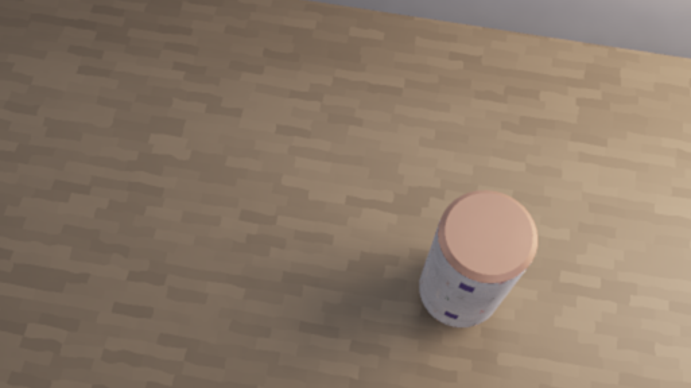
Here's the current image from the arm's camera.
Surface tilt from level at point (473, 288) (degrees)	90
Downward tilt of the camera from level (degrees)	65
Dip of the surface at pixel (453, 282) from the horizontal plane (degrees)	90
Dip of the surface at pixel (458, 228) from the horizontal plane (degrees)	0
